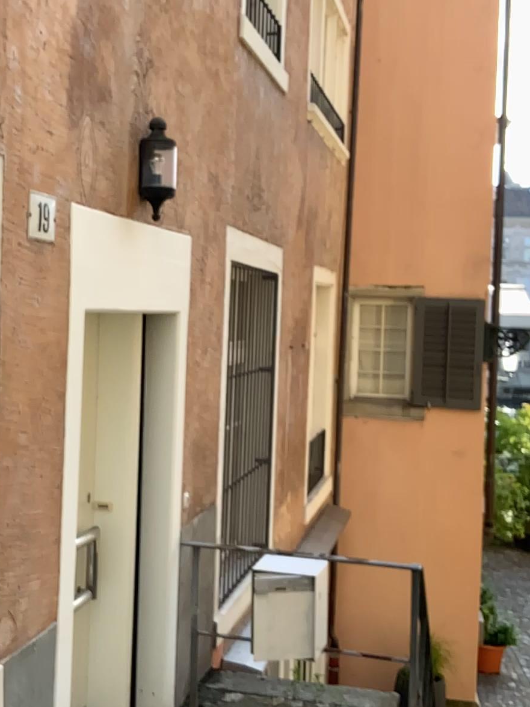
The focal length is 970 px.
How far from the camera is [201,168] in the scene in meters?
4.84

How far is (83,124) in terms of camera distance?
349 cm

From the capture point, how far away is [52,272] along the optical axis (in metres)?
3.27

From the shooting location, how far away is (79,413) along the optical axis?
418 cm

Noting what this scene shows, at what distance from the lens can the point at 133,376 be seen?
464 centimetres

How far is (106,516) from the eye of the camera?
458cm

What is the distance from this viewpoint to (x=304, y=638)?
178 inches

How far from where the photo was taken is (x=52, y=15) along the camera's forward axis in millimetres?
3209

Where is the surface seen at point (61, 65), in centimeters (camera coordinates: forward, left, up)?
(329, 70, 99)

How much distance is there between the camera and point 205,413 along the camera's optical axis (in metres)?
4.99
